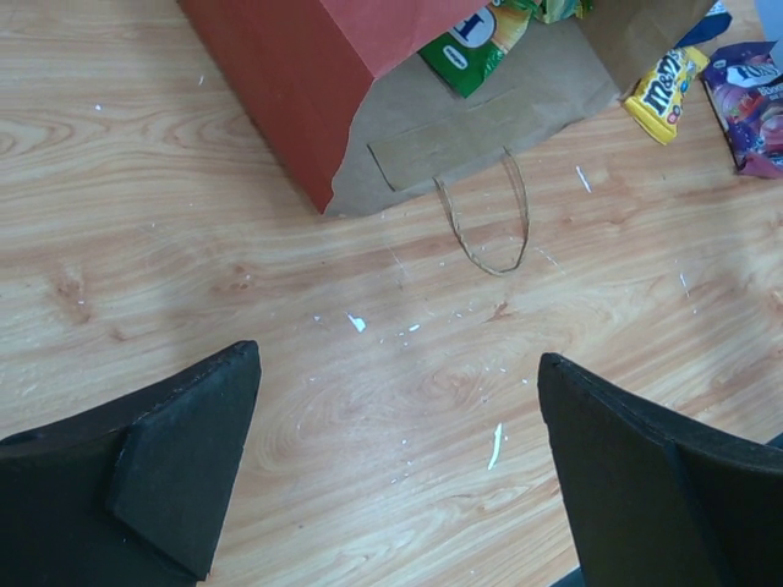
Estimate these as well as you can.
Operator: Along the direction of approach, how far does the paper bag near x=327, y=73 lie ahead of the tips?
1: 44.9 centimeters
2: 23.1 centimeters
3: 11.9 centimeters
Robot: 3
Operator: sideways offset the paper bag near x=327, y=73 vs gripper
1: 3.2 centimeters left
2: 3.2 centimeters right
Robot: 1
